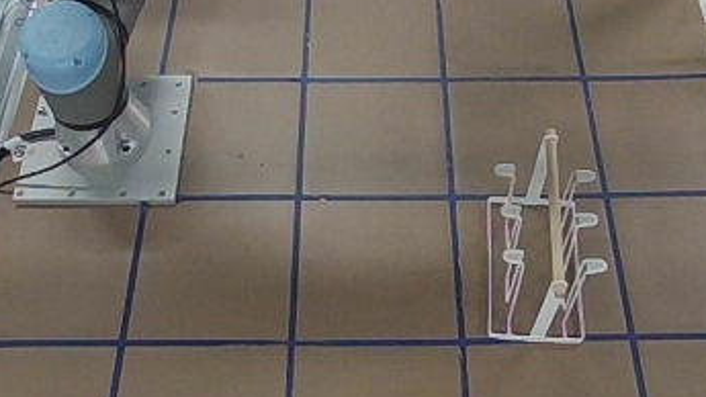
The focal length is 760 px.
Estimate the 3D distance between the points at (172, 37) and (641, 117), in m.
0.824
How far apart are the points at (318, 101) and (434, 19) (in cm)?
27.9
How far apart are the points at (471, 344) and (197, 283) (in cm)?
40.9
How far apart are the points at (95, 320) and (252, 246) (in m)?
0.248
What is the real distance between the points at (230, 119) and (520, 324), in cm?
58.1
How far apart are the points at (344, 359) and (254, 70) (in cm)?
55.2
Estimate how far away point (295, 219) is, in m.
1.161
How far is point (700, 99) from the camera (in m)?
1.270
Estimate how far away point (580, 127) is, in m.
1.246
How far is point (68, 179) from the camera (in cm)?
118.3
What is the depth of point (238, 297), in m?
1.097
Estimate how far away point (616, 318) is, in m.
1.075
